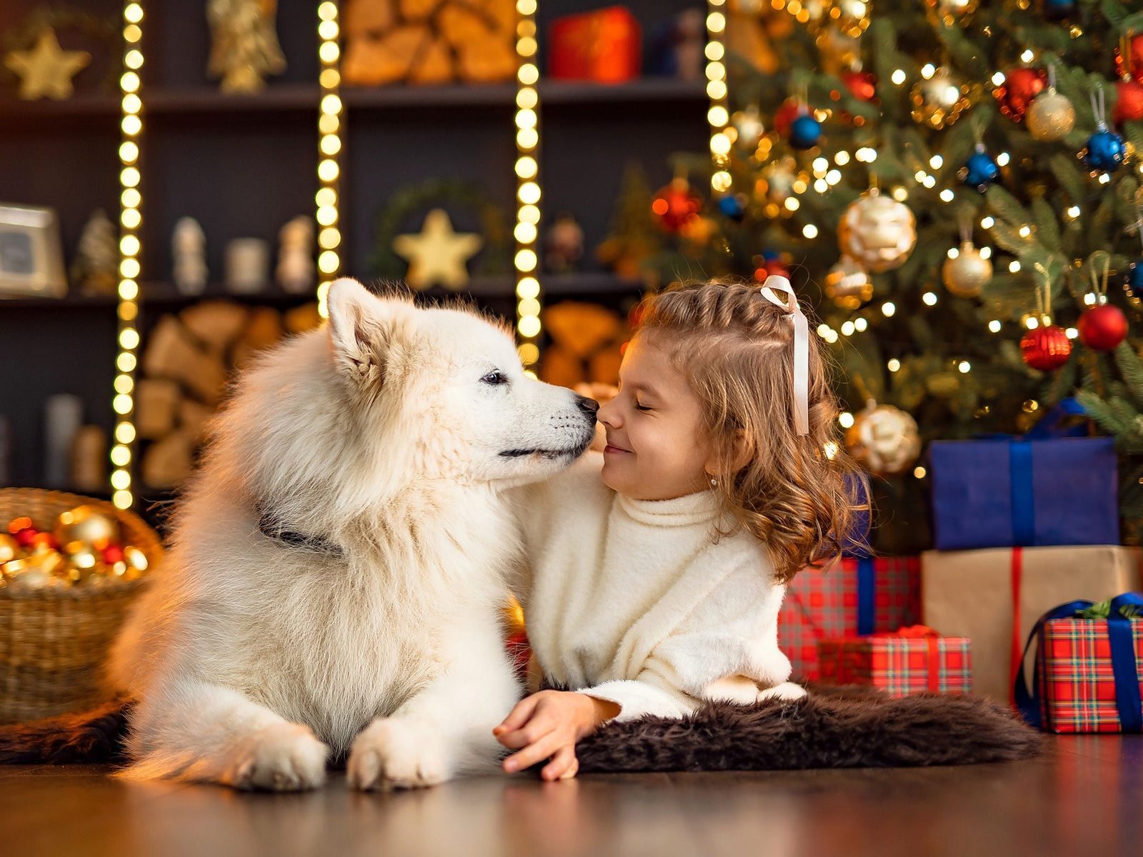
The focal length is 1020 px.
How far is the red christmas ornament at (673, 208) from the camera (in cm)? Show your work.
Edge pixels: (659, 222), (695, 193)
Physical size: about 15.8 cm
Size in the image = sqrt((695 - 659)^2 + (222 - 193)^2) = 46 px
Distance = focal length * physical size / size in the image = 1020 * 15.8 / 46 = 350.3 cm
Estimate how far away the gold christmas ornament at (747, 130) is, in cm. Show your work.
Edge pixels: (740, 110), (753, 146)
Physical size: about 12.2 cm
Size in the image = sqrt((753 - 740)^2 + (146 - 110)^2) = 38 px
Distance = focal length * physical size / size in the image = 1020 * 12.2 / 38 = 327.5 cm
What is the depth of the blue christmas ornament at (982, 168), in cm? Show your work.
Edge pixels: (991, 157), (965, 183)
Physical size: about 9.4 cm
Size in the image = sqrt((991 - 965)^2 + (183 - 157)^2) = 37 px
Distance = focal length * physical size / size in the image = 1020 * 9.4 / 37 = 259.1 cm
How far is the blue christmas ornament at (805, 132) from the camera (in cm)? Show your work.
Edge pixels: (805, 114), (805, 149)
Physical size: about 9.6 cm
Size in the image = 149 - 114 = 35 px
Distance = focal length * physical size / size in the image = 1020 * 9.6 / 35 = 279.8 cm
